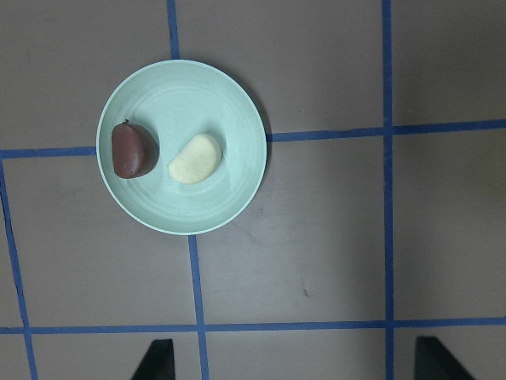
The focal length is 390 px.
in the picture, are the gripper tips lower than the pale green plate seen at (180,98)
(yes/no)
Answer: yes
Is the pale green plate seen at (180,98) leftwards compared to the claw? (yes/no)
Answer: yes
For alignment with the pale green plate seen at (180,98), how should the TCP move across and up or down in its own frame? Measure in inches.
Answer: 4.3 in left / 6.0 in up
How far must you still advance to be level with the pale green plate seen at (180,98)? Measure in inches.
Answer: 12.8 in
